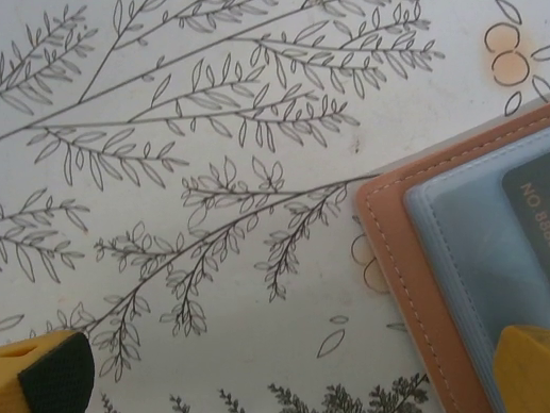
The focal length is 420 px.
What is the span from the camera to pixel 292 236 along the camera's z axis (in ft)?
0.353

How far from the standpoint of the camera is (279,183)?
0.107 metres

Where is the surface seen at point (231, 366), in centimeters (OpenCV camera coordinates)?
(-1.1, 4.1, 10.9)

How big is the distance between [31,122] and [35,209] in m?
0.023

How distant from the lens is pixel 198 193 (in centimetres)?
10.8

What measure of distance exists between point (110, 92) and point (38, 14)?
0.028 metres

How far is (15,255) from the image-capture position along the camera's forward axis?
0.362 ft

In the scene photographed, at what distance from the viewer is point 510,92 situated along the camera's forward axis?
0.105m

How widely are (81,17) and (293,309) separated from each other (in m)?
0.094

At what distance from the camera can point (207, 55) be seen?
10.7 centimetres

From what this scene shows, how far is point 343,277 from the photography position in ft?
0.352

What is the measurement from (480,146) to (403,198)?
2.3cm

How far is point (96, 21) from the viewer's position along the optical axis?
0.108 metres

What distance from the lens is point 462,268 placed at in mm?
97

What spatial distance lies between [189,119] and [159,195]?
21mm

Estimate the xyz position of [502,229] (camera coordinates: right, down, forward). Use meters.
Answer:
(0.053, 0.005, 0.096)

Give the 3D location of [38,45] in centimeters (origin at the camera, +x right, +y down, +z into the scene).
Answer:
(-6.2, -4.2, 10.9)

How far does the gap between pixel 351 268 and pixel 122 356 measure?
63 mm
